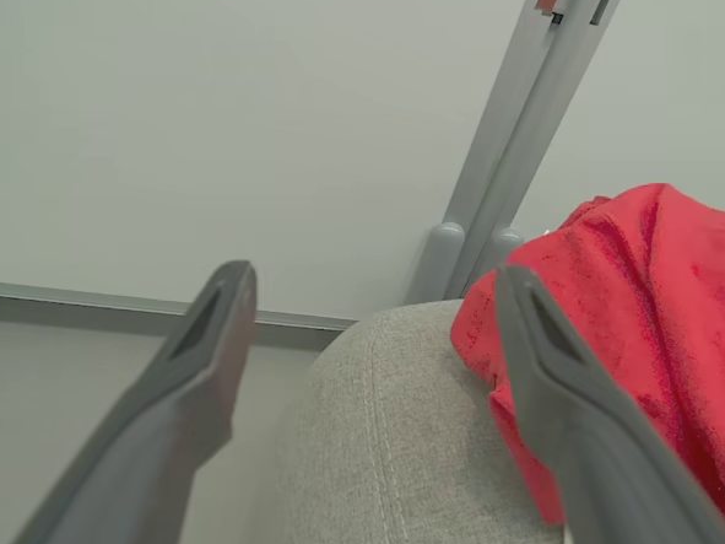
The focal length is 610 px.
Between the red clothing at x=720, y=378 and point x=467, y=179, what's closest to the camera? The red clothing at x=720, y=378, by the look of it.
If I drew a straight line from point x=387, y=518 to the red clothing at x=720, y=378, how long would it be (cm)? Looks like 15 cm.
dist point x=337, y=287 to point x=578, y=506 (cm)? About 62 cm.
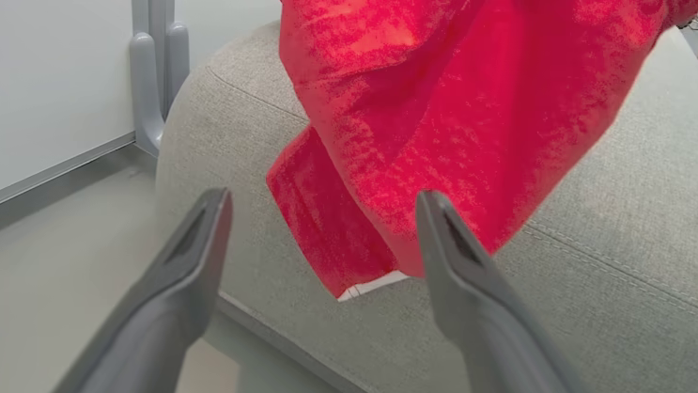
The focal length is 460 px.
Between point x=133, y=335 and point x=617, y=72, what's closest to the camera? Point x=133, y=335, by the look of it.
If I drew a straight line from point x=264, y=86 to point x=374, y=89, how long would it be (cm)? Looks like 21 cm.
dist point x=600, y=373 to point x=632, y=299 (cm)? About 6 cm.
